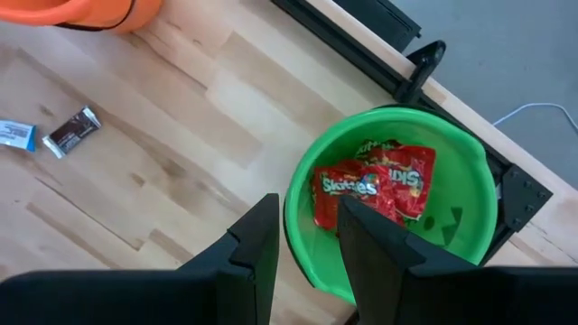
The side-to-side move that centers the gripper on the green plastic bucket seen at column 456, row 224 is 14.4 centimetres right.
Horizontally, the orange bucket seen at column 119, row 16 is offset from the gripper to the left.
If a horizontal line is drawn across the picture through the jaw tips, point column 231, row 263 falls below it.
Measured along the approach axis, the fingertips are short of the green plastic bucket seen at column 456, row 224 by 13.4 centimetres.
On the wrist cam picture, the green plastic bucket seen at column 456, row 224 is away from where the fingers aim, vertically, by 9.3 centimetres down.
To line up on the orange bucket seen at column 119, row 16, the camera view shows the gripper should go up.
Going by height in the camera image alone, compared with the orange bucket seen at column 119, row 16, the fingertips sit lower.
